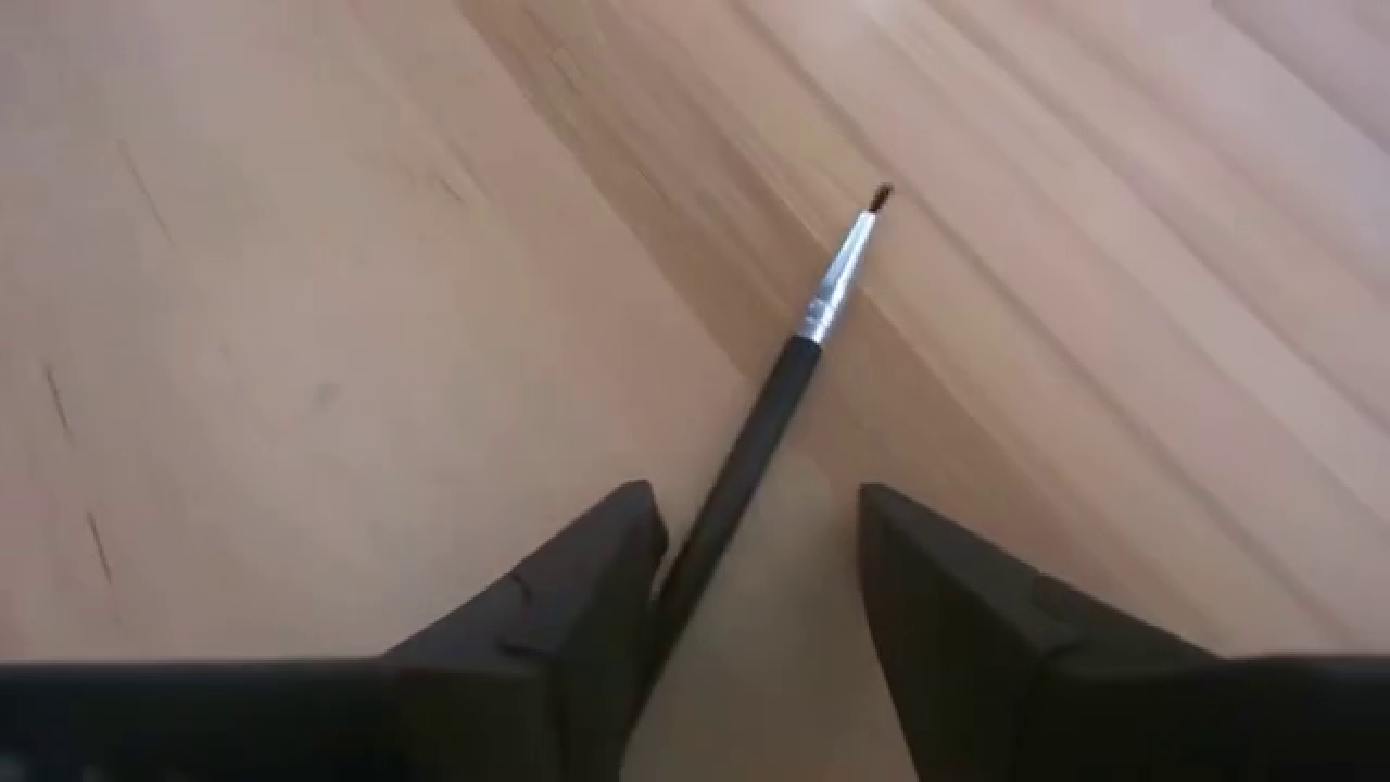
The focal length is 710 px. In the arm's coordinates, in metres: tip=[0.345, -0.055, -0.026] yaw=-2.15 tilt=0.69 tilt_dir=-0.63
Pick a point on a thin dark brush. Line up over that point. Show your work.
Thin dark brush: pixel (802, 346)
Where the gripper would land: (757, 515)
Offset right in the image ~ 0.006 m
Offset up in the image ~ 0.024 m
Image right, in the arm's axes = (cos(yaw), sin(yaw)) = (cos(-2.15), sin(-2.15)) = (-0.547, -0.837)
Image up, in the arm's axes = (-sin(yaw), cos(yaw)) = (0.837, -0.547)
Move = offset right * image right + offset up * image up = 0.006 * (-0.547, -0.837) + 0.024 * (0.837, -0.547) = (0.017, -0.018) m
Target = tip + move = (0.345, -0.055) + (0.017, -0.018) = (0.362, -0.073) m
Distance to move = sqrt(0.017**2 + (-0.018)**2) = 0.025 m
Lined up to begin with (within 0.02 m)? 0.025 >= 0.02, so no
